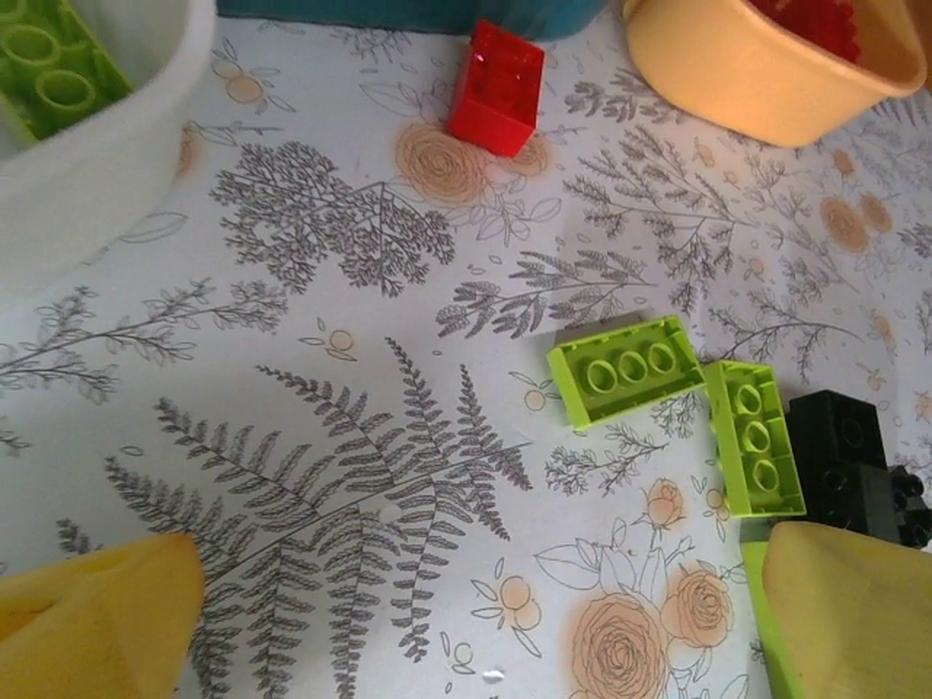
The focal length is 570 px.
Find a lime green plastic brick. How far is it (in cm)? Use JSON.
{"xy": [616, 372], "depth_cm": 21.7}
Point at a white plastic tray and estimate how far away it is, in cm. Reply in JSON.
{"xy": [79, 188], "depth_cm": 12.1}
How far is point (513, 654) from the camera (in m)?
0.176
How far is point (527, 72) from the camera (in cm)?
23.8
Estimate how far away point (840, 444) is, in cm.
23.4
